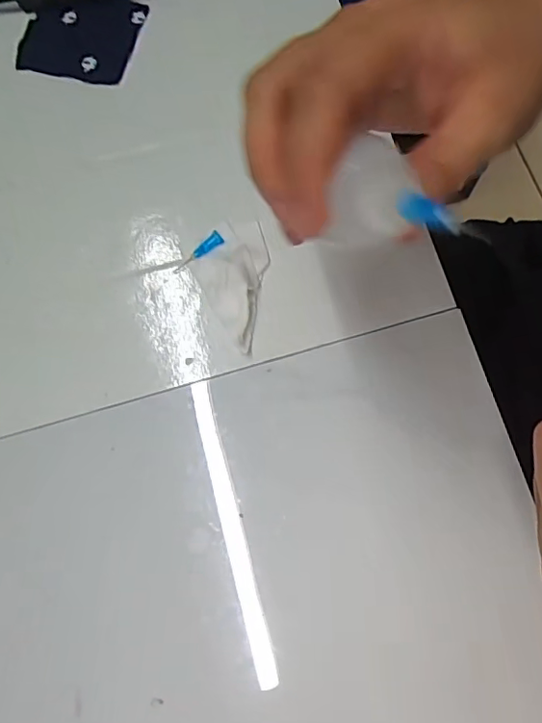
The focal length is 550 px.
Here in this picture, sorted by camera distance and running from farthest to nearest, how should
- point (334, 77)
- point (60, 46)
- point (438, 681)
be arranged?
point (60, 46)
point (438, 681)
point (334, 77)

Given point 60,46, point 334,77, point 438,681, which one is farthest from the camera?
point 60,46

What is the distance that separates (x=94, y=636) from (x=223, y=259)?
187mm

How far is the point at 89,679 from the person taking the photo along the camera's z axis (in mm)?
262

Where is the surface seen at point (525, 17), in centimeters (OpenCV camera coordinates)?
(8.6, -11.6, 17.1)

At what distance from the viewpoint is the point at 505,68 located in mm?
157

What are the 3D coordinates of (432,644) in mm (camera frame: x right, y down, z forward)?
(76, 131, 258)

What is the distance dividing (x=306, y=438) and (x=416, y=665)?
0.114 metres

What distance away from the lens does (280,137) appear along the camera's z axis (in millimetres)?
158

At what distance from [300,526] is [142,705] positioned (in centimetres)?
10.2

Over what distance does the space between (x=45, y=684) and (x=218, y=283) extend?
0.641ft

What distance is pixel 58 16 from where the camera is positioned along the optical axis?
31.5 cm

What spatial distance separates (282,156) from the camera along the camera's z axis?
0.527 ft

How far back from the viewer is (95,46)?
0.313 meters

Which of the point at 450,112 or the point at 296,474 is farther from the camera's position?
the point at 296,474

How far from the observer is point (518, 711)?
9.49 inches

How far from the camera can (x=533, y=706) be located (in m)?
0.241

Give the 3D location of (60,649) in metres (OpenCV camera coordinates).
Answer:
(-0.094, 0.129, 0.264)

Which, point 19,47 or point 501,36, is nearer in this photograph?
point 501,36

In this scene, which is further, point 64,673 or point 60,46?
point 60,46

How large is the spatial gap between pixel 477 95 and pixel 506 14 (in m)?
0.036

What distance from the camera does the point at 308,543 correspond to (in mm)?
270

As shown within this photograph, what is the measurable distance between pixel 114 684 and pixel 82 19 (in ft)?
1.148
